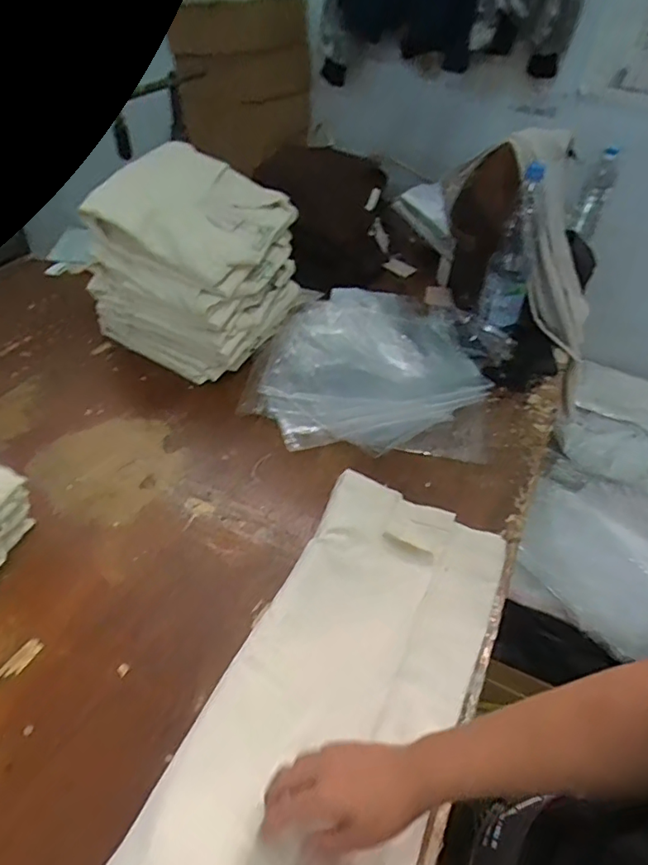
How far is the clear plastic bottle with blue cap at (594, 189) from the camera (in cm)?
135.7
